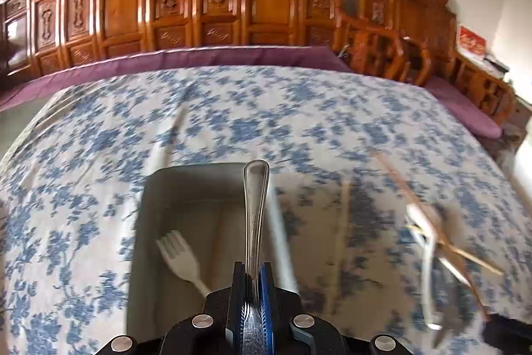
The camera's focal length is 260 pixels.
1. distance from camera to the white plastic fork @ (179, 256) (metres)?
I'd say 0.230 metres.
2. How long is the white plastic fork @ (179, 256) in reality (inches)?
2.5 inches.
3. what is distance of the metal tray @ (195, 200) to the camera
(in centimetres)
Its depth is about 28.3 centimetres.
